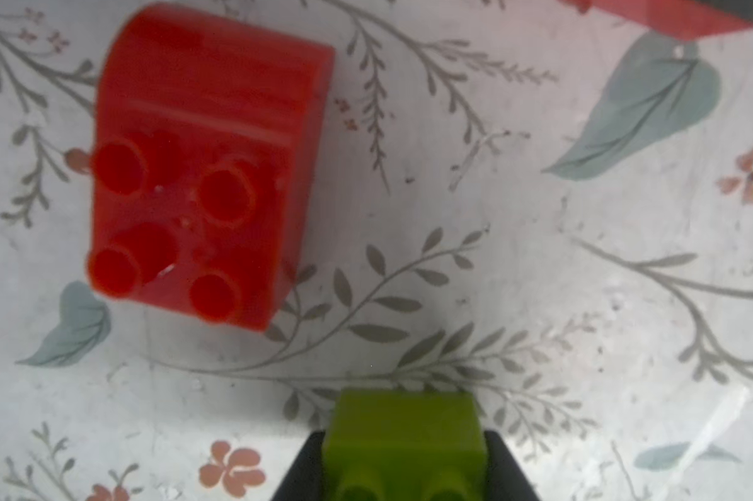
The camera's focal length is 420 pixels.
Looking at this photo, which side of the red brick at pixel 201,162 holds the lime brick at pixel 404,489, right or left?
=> right
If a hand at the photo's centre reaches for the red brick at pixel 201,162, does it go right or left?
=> left
